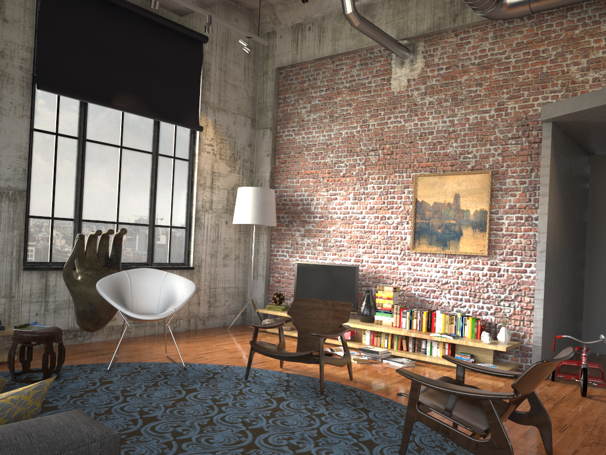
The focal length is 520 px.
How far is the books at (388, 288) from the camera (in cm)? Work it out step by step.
Edge pixels: (376, 288), (399, 289)
Real size ~ 31.6 cm
Size in the image = sqrt((399 - 376)**2 + (289 - 288)**2) = 23 px
Depth = focal length * real size / size in the image = 520 * 31.6 / 23 = 714.4 cm
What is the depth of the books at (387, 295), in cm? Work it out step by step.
Edge pixels: (376, 295), (399, 295)
Real size ~ 31.3 cm
Size in the image = 399 - 376 = 23 px
Depth = focal length * real size / size in the image = 520 * 31.3 / 23 = 707.7 cm
